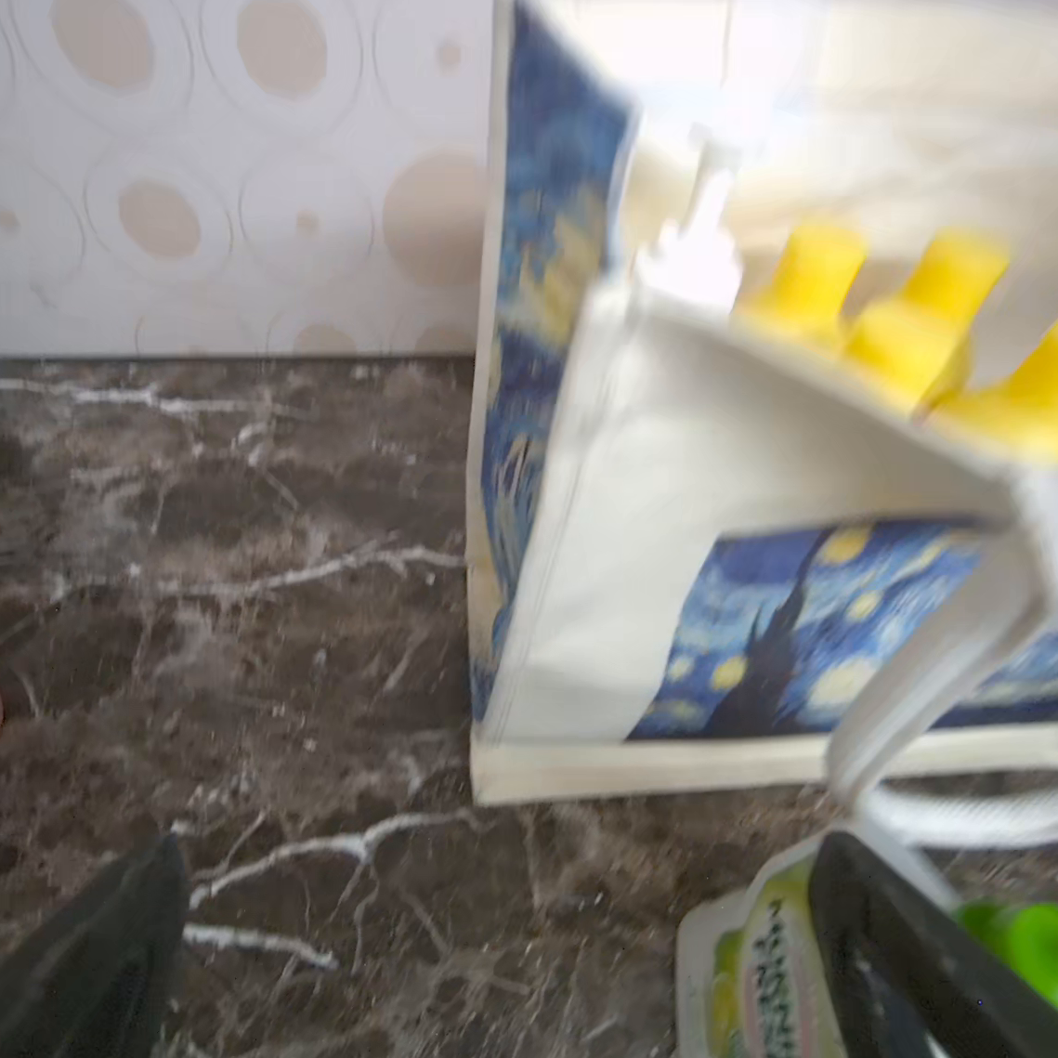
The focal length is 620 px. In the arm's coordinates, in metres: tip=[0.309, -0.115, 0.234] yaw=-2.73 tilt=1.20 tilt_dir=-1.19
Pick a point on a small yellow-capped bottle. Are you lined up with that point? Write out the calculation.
Small yellow-capped bottle: at (1039, 412)
Spot straight below the gripper: (456, 1023)
Error right in the picture: about 0.179 m
Error up in the picture: about 0.132 m
Picture right, in the arm's axes = (cos(yaw), sin(yaw)) = (cos(-2.73), sin(-2.73)) = (-0.916, -0.400)
Picture up, in the arm's axes = (-sin(yaw), cos(yaw)) = (0.400, -0.916)
Move = error right * picture right + error up * picture up = 0.179 * (-0.916, -0.400) + 0.132 * (0.400, -0.916) = (-0.111, -0.193) m
Target = tip + move = (0.309, -0.115) + (-0.111, -0.193) = (0.198, -0.308) m
Distance to move = sqrt((-0.111)^2 + (-0.193)^2) = 0.223 m
Lined up (within 0.02 m)? 0.223 >= 0.02, so no
